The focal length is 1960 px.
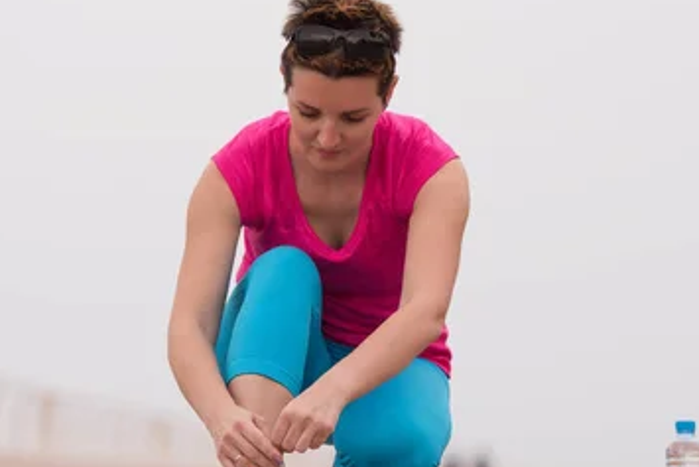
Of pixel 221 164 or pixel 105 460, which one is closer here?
pixel 221 164

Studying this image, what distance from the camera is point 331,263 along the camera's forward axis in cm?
537

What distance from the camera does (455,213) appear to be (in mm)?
5227

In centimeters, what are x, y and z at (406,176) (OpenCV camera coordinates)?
(15, -15, 529)

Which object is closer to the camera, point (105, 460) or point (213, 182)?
point (213, 182)

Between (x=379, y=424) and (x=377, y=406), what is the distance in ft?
0.16

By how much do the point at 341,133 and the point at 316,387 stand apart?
674 millimetres

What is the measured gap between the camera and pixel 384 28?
16.7 feet

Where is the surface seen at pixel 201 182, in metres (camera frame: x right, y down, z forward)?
(-0.40, -0.14, 5.37)

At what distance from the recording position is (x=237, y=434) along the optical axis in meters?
4.76

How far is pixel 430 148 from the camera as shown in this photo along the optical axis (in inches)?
209

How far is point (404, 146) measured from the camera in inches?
210

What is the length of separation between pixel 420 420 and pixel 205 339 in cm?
62

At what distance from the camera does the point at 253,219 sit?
5400 millimetres

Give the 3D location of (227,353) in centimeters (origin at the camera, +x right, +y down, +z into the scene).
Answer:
(-33, 32, 526)

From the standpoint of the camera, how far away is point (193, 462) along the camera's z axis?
100ft

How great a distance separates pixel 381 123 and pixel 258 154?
35 cm

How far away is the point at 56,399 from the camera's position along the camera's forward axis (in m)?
20.7

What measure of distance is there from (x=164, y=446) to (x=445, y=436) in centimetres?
2355

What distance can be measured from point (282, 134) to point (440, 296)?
26.2 inches

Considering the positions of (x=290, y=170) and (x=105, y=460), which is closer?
(x=290, y=170)
